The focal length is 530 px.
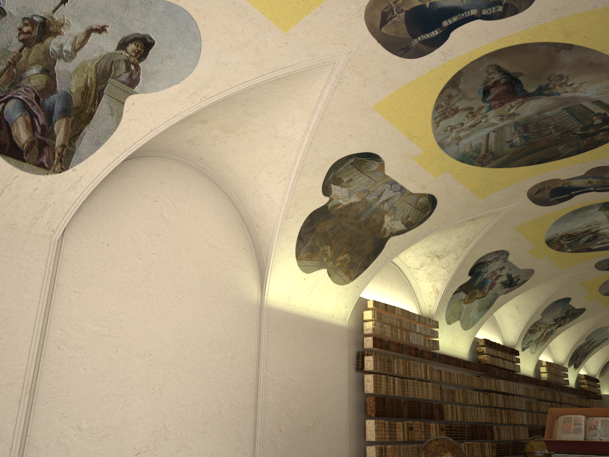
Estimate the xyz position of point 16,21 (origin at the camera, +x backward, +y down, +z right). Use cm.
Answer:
(-663, -274, -362)

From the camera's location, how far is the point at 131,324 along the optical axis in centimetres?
893

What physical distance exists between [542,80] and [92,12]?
7.47 metres

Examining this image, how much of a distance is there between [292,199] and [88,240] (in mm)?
4125

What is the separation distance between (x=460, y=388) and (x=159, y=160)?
13.6 meters

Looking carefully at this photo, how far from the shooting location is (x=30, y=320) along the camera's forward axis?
7563 mm

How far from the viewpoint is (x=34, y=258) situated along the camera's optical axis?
7.78m

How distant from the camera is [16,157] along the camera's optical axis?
7.46 meters

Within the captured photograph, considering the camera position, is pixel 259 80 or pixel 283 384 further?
pixel 283 384

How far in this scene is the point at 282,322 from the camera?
38.8 ft

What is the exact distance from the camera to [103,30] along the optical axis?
7141 mm

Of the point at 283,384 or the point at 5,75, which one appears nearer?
the point at 5,75

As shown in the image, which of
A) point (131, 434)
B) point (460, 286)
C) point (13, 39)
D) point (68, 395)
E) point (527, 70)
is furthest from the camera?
point (460, 286)

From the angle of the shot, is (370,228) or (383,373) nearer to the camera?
(370,228)

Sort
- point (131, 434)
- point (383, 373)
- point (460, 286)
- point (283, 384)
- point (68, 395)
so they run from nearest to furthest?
point (68, 395) < point (131, 434) < point (283, 384) < point (383, 373) < point (460, 286)

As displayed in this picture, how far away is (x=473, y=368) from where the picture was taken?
1838cm

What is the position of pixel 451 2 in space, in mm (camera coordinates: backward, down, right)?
(-7782, -3486, 2163)

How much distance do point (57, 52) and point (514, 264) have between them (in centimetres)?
1536

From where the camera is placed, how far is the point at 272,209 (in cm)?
1118

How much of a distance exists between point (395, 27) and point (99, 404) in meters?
7.46

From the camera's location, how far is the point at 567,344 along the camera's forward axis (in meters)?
28.4

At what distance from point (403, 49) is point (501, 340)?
17.6 m

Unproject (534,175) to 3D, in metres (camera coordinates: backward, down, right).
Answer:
(-12.90, -1.56, 5.62)
